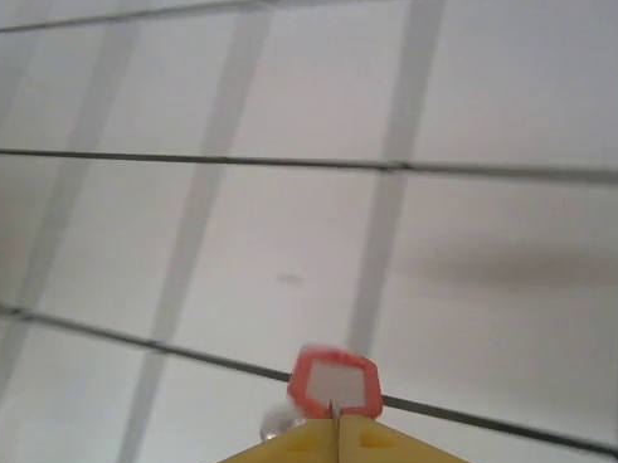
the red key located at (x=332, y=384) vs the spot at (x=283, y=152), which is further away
spot at (x=283, y=152)
